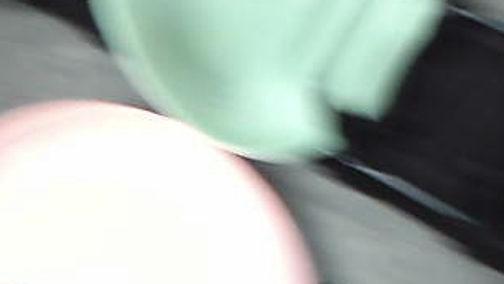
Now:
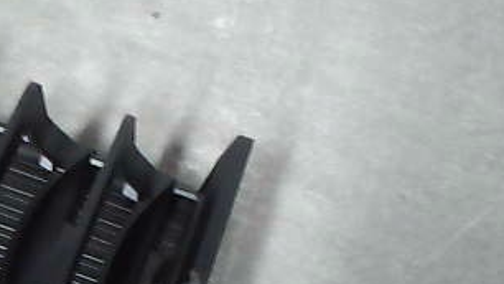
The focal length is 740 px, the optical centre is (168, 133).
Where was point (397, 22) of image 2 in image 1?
out of view
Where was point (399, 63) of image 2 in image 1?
out of view
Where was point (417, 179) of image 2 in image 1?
out of view
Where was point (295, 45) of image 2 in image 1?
out of view
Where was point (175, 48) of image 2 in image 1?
out of view
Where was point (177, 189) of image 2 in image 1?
out of view
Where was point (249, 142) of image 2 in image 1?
out of view
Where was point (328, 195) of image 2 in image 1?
out of view
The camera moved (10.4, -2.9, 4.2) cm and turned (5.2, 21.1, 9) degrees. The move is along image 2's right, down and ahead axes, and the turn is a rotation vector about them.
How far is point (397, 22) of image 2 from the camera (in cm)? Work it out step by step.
Same point in image 1: out of view, so can't triangulate
Estimated depth ≈ 44.5 cm
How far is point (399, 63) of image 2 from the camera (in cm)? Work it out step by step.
Same point in image 1: out of view, so can't triangulate
Estimated depth ≈ 43.1 cm
